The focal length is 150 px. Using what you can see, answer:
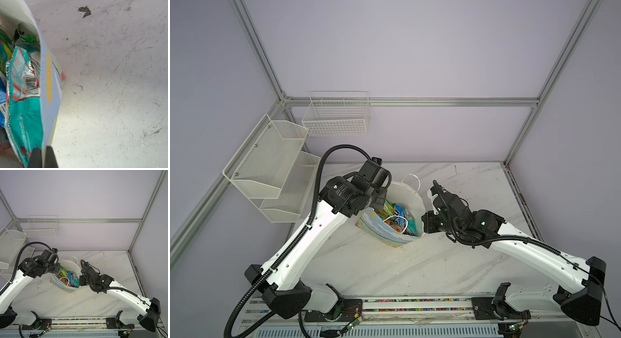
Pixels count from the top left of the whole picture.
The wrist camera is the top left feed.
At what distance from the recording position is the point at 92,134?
1.028 feet

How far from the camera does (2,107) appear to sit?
0.15 metres

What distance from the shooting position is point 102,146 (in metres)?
0.31

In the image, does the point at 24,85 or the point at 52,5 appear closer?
the point at 24,85

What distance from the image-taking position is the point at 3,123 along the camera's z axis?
6.42 inches

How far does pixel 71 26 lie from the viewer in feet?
1.16

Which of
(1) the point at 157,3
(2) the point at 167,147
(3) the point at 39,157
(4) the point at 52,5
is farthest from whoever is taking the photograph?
(4) the point at 52,5

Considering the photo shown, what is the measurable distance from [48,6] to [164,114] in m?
0.32

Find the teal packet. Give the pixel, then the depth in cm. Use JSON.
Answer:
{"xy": [26, 119], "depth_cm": 15.6}

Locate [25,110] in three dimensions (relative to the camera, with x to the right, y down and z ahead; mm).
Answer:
(-62, 27, 156)

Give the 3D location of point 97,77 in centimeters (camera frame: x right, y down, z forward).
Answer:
(2.4, -1.4, 32.9)

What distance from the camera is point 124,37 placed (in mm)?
335

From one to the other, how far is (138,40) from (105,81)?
0.324 feet

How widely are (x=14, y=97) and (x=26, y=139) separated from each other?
0.144 ft

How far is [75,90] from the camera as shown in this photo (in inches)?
12.95

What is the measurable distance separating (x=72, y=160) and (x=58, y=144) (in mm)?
37

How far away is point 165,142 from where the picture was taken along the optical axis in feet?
0.99

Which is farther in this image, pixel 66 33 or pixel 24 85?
pixel 66 33
